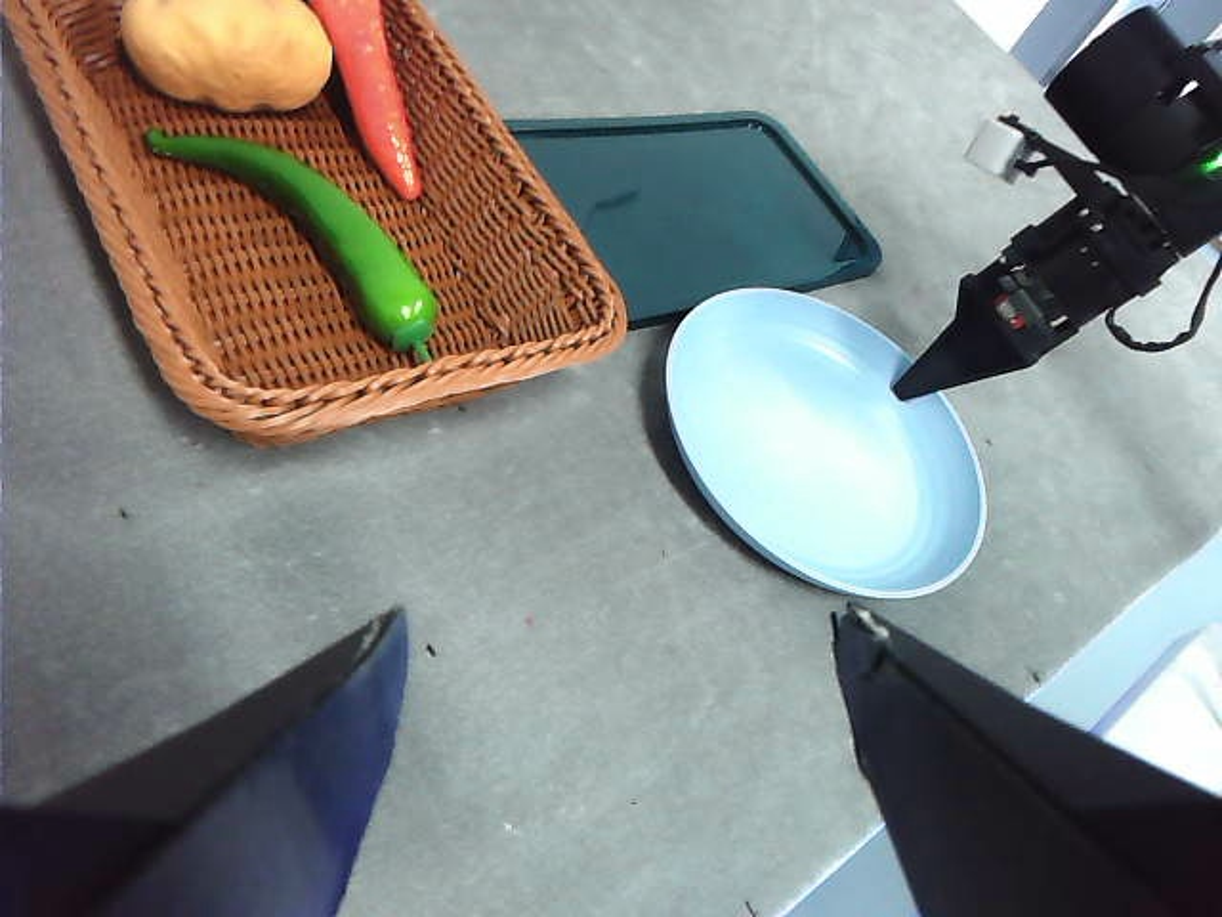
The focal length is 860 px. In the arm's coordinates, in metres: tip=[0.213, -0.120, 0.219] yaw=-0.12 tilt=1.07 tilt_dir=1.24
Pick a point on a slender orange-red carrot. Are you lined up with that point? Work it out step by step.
Slender orange-red carrot: pixel (367, 92)
Spot straight below the gripper: (402, 915)
Offset right in the image ≈ -0.083 m
Offset up in the image ≈ 0.358 m
Image right, in the arm's axes = (cos(yaw), sin(yaw)) = (cos(-0.12), sin(-0.12)) = (0.993, -0.120)
Image up, in the arm's axes = (-sin(yaw), cos(yaw)) = (0.120, 0.993)
Move = offset right * image right + offset up * image up = -0.083 * (0.993, -0.120) + 0.358 * (0.120, 0.993) = (-0.039, 0.365) m
Goal = tip + move = (0.213, -0.120) + (-0.039, 0.365) = (0.174, 0.245) m
Distance to move = sqrt((-0.039)^2 + 0.365^2) = 0.367 m
Lined up (within 0.02 m)? 0.367 >= 0.02, so no
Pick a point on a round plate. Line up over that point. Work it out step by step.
Round plate: pixel (825, 440)
Spot straight below the gripper: (402, 915)
Offset right in the image ≈ 0.199 m
Offset up in the image ≈ 0.256 m
Image right, in the arm's axes = (cos(yaw), sin(yaw)) = (cos(-0.12), sin(-0.12)) = (0.993, -0.120)
Image up, in the arm's axes = (-sin(yaw), cos(yaw)) = (0.120, 0.993)
Move = offset right * image right + offset up * image up = 0.199 * (0.993, -0.120) + 0.256 * (0.120, 0.993) = (0.228, 0.230) m
Goal = tip + move = (0.213, -0.120) + (0.228, 0.230) = (0.441, 0.110) m
Distance to move = sqrt(0.228^2 + 0.230^2) = 0.324 m
Lined up already (within 0.02 m)? 0.324 >= 0.02, so no
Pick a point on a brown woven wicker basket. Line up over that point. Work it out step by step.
Brown woven wicker basket: pixel (480, 356)
Spot straight below the gripper: (402, 915)
Offset right in the image ≈ -0.010 m (measured parallel to the ground, though from here the point appears right of the landing spot)
Offset up in the image ≈ 0.185 m
Image right, in the arm's axes = (cos(yaw), sin(yaw)) = (cos(-0.12), sin(-0.12)) = (0.993, -0.120)
Image up, in the arm's axes = (-sin(yaw), cos(yaw)) = (0.120, 0.993)
Move = offset right * image right + offset up * image up = -0.010 * (0.993, -0.120) + 0.185 * (0.120, 0.993) = (0.012, 0.185) m
Goal = tip + move = (0.213, -0.120) + (0.012, 0.185) = (0.225, 0.065) m
Distance to move = sqrt(0.012^2 + 0.185^2) = 0.185 m
Lined up already (within 0.02 m)? 0.185 >= 0.02, so no
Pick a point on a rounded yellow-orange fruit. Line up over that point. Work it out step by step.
Rounded yellow-orange fruit: pixel (228, 44)
Spot straight below the gripper: (402, 915)
Offset right in the image ≈ -0.143 m
Offset up in the image ≈ 0.334 m
Image right, in the arm's axes = (cos(yaw), sin(yaw)) = (cos(-0.12), sin(-0.12)) = (0.993, -0.120)
Image up, in the arm's axes = (-sin(yaw), cos(yaw)) = (0.120, 0.993)
Move = offset right * image right + offset up * image up = -0.143 * (0.993, -0.120) + 0.334 * (0.120, 0.993) = (-0.102, 0.349) m
Goal = tip + move = (0.213, -0.120) + (-0.102, 0.349) = (0.111, 0.229) m
Distance to move = sqrt((-0.102)^2 + 0.349^2) = 0.364 m
Lined up already (within 0.02 m)? 0.364 >= 0.02, so no
